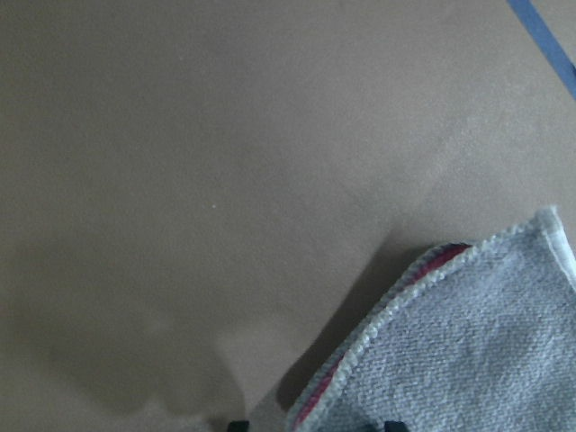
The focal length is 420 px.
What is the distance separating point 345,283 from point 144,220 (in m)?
0.080

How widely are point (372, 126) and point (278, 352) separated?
0.315ft

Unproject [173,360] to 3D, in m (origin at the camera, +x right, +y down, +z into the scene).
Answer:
(-0.042, 0.051, 0.151)

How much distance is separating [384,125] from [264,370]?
0.107m

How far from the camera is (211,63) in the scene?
0.151m

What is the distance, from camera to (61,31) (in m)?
0.139

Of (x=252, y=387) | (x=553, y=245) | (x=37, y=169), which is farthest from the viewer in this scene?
(x=553, y=245)

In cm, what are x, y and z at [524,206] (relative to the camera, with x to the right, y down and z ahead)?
(10.5, -0.5, 18.7)

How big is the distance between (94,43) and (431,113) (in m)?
0.130

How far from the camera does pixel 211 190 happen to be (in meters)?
0.153

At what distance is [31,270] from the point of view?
139 millimetres

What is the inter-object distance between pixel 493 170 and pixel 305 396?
0.405 ft

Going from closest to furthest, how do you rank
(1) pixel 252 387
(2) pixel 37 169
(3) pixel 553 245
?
(2) pixel 37 169, (1) pixel 252 387, (3) pixel 553 245

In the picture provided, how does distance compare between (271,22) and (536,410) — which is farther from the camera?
(536,410)

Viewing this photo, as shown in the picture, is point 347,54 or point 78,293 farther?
point 347,54

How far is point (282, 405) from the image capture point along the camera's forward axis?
0.162 metres

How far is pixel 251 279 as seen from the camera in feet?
0.517

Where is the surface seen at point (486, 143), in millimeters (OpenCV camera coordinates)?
(86, -32, 181)

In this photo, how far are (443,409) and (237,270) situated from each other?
9.8 centimetres

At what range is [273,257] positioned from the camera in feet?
0.523

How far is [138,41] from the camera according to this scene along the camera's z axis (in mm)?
145

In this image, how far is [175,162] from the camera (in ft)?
0.490

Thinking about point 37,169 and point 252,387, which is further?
point 252,387
